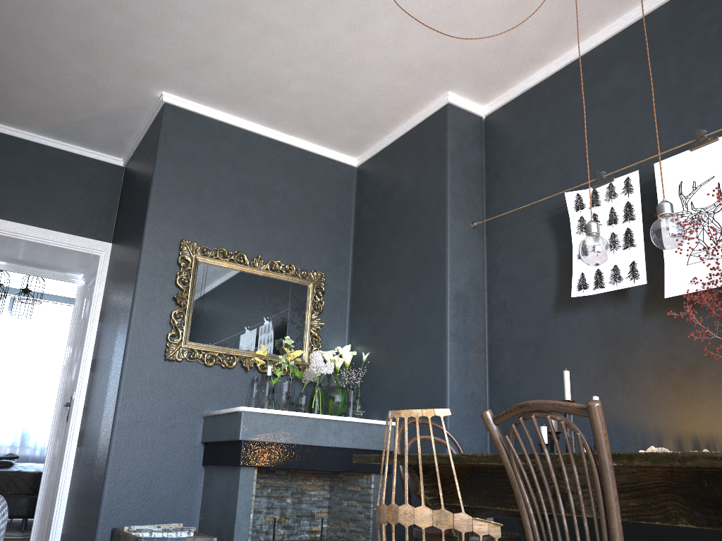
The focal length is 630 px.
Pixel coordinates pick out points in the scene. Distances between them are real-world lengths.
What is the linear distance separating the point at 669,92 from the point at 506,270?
4.09 feet

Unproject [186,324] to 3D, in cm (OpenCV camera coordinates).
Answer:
(-107, 27, 383)

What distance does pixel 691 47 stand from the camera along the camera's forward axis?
292 cm

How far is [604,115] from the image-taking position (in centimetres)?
328

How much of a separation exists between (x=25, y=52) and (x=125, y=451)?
246 centimetres

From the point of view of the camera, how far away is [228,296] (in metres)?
4.03

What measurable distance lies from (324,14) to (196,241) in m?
1.61

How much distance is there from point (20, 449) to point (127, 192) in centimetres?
515

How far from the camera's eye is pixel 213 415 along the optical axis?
365cm

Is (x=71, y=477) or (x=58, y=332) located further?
(x=58, y=332)

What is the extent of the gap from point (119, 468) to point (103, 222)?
214 centimetres

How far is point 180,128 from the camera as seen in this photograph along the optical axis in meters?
4.15

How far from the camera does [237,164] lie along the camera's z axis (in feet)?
14.2

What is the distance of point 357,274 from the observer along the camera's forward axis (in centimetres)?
454

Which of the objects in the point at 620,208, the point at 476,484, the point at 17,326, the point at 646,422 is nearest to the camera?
the point at 476,484

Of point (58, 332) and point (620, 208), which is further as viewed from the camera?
point (58, 332)

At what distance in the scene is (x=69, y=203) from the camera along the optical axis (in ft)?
15.6

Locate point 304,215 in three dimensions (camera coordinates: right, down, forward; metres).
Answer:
(-0.41, -0.47, 4.52)

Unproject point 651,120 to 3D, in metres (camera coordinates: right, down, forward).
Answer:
(1.40, -0.77, 3.03)

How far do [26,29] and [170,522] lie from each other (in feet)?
9.62

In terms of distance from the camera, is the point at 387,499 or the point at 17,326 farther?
the point at 17,326

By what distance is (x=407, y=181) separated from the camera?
13.8 feet

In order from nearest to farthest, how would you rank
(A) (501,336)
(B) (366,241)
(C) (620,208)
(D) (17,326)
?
1. (C) (620,208)
2. (A) (501,336)
3. (B) (366,241)
4. (D) (17,326)
